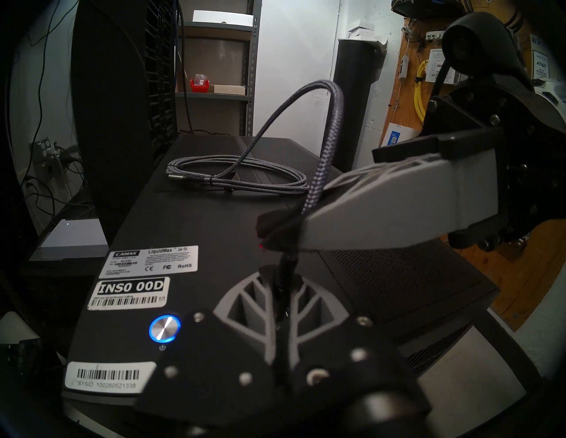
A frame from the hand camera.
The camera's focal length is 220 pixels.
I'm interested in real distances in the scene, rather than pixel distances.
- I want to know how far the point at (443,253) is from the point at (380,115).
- 1.49 m
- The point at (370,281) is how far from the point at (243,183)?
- 0.18 m
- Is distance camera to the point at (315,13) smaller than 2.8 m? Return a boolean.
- true
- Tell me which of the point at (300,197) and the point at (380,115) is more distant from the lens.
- the point at (380,115)
